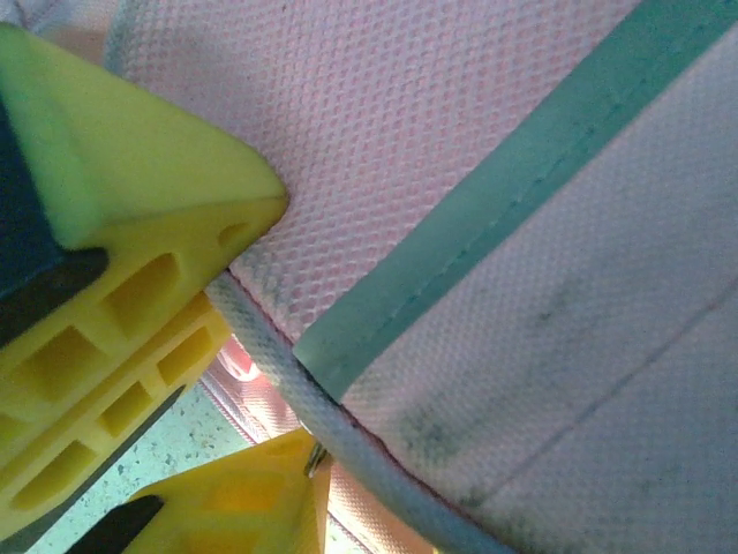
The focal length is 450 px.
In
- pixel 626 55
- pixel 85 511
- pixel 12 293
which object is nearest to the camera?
pixel 12 293

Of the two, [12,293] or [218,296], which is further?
[218,296]

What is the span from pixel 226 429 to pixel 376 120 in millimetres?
167

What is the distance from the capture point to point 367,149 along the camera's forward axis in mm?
64

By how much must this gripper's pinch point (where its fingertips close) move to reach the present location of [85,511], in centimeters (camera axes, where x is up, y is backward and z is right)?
(-7.2, -11.3, -13.3)

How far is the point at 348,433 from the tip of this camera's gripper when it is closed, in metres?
0.04

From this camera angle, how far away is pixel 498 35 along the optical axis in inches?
2.51

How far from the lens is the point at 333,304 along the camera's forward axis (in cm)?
6.0

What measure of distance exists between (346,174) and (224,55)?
35mm

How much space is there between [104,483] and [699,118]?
0.25 metres

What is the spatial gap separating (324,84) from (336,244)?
0.085ft

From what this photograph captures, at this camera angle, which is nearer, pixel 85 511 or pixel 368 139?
pixel 368 139

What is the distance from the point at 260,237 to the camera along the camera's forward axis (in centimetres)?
6.5

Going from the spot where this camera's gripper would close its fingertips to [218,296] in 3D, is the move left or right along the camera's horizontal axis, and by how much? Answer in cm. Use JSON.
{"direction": "left", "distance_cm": 2.3}

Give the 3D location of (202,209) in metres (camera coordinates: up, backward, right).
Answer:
(0.008, -0.050, -0.019)

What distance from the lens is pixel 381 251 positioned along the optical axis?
60mm

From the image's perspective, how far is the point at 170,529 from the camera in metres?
0.06

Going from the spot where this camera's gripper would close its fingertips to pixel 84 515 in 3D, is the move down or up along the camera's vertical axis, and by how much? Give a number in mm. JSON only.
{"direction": "down", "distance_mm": 73}

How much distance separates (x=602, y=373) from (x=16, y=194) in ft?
0.21

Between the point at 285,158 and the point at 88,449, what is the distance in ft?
0.17

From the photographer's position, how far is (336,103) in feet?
0.22

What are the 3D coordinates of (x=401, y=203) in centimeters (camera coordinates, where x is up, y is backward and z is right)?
(1.1, -6.1, 0.4)

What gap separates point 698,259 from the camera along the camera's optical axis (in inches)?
2.20

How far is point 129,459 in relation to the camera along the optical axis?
0.20 m

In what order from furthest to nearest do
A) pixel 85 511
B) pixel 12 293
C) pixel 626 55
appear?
pixel 85 511 → pixel 626 55 → pixel 12 293

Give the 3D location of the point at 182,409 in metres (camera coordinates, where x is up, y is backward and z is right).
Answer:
(-0.057, -0.202, -0.085)
